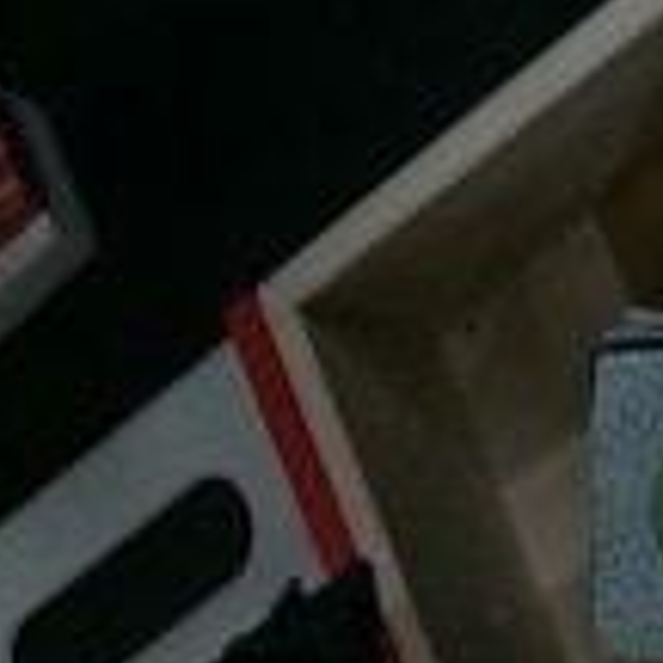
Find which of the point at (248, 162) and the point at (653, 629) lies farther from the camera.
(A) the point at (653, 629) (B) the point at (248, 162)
(B)
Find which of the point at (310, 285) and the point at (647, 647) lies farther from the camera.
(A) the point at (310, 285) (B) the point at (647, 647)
(A)
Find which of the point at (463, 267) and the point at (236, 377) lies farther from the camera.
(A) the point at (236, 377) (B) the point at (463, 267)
(A)
